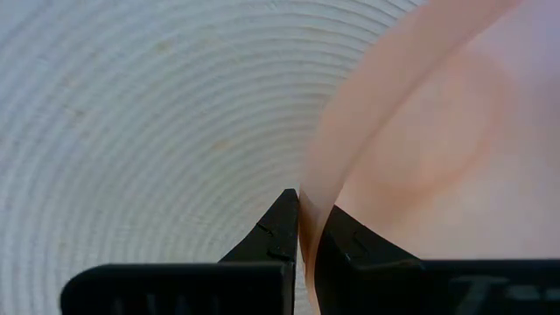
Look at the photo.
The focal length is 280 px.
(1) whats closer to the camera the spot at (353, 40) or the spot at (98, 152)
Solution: The spot at (98, 152)
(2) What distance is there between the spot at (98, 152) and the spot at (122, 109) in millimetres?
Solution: 21 mm
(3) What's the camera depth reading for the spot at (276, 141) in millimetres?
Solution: 144 mm
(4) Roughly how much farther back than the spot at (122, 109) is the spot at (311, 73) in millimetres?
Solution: 24 mm
